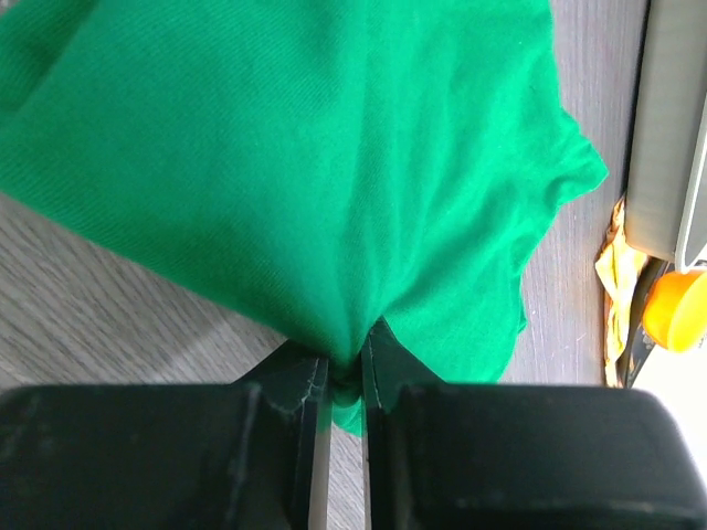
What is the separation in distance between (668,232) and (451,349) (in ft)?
1.162

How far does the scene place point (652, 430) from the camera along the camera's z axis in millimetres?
32

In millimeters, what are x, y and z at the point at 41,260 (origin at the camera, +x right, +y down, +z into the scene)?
(-81, -1, 111)

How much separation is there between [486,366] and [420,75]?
0.428 feet

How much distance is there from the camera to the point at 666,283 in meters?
0.521

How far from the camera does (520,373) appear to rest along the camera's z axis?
0.378m

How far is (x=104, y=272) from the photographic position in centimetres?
12.2

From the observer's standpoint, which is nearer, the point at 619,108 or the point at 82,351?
the point at 82,351

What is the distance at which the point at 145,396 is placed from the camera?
0.034 m

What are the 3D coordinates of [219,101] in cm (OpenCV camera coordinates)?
(-3.2, -3.8, 10.1)

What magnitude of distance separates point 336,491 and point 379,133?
0.188 metres

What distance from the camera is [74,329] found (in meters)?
0.121

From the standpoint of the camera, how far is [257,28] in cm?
10.3

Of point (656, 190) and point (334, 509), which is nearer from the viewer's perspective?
point (334, 509)

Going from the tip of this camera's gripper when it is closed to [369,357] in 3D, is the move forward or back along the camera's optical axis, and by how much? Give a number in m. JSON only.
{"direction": "back", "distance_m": 0.054}

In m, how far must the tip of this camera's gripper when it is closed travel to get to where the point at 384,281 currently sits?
0.018

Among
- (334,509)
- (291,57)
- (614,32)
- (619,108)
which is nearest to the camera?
(291,57)

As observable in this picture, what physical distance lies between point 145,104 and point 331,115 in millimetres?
49

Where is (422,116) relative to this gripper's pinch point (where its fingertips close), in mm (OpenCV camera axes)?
(28, -73, 11)

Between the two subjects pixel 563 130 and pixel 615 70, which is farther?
pixel 615 70

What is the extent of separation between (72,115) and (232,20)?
0.041 m

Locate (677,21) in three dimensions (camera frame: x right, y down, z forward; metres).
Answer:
(0.257, -0.194, 0.343)

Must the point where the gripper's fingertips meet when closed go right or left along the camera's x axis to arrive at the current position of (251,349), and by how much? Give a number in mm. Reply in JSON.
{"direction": "left", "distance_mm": 37}

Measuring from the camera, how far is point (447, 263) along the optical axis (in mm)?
181

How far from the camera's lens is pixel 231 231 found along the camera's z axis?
4.24 inches

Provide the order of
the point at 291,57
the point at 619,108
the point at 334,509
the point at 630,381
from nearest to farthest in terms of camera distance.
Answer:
the point at 291,57 → the point at 334,509 → the point at 619,108 → the point at 630,381

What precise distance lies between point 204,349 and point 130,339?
0.026m
